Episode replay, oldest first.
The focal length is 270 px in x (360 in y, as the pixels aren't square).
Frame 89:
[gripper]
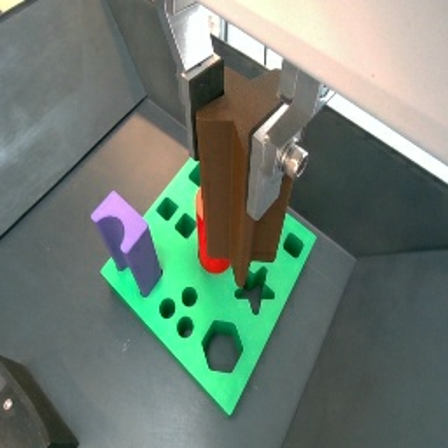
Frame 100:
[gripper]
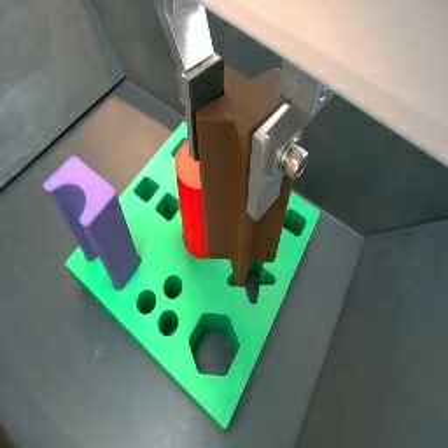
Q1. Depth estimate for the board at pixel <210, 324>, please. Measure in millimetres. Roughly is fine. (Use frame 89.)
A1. Around 361 mm.

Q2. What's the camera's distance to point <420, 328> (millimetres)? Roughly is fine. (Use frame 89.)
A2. Around 321 mm.

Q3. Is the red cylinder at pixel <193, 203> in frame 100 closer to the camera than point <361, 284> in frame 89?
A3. Yes.

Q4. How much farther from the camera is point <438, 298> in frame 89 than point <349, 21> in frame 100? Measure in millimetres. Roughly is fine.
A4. 267 mm.

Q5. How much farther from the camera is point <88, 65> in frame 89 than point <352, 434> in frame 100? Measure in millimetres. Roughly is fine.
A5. 275 mm.

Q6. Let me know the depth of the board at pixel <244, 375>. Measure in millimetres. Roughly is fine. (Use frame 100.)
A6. Around 273 mm.

